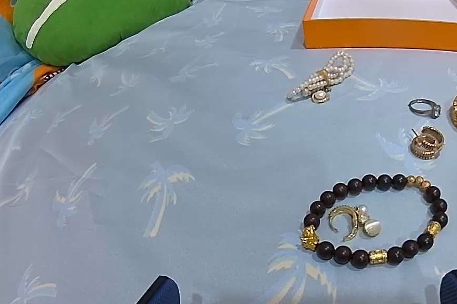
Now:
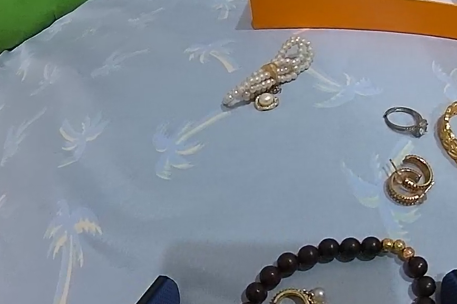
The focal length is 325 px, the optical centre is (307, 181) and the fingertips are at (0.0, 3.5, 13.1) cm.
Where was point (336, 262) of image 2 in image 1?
[375, 191]
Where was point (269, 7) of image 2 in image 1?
[316, 31]
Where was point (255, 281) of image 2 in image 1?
[317, 200]
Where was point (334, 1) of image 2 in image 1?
[369, 25]
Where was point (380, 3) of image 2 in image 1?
[406, 25]
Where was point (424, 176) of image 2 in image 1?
[438, 140]
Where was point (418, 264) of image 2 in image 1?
[434, 191]
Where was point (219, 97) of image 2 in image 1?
[283, 94]
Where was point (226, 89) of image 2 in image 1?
[289, 89]
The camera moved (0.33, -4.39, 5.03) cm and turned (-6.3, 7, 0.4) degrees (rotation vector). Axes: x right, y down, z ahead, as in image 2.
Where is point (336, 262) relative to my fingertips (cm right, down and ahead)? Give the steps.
In image 1: (375, 191)
Lens distortion: small
With the camera's turn undone = (375, 191) rotated by (6.3, -7, -0.4) degrees = (334, 155)
Shift in y = 155 - 262 = -107 px
Pixels from centre = 155 - 181 = -26 px
Depth = (focal length × move down - pixels from centre × move ahead) / shift = (325 × (-4.39) - (-26) × 5.03) / (-107) = (-1426.75 - (-130.78)) / (-107) = -1295.97 / (-107) = 12.1 cm
Right of the camera = (x - centre x) × depth / focal length = (336 - 307) × 12.1 / 325 = 1.1 cm
Down from the camera = (y - centre y) × depth / focal length = (262 - 181) × 12.1 / 325 = 3.0 cm
Offset = (right, down, depth) - fingertips = (1.1, 3.0, 12.1) - (0.0, 3.5, 13.1) = (1.1, -0.5, -1.0) cm
If I closed now, would that point be between the fingertips? yes
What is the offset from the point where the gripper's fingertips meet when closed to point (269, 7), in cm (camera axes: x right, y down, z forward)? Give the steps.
In image 1: (316, 31)
Lens distortion: too large to triangulate
Depth by eye ≈ 22.3 cm
Right of the camera ≈ -3.0 cm
Down from the camera ≈ -13.4 cm
Offset = (right, down, depth) - fingertips = (-3.0, -13.4, 22.3) - (0.0, 3.5, 13.1) = (-3.0, -16.9, 9.2) cm
If I closed now, would that point be between the fingertips? no
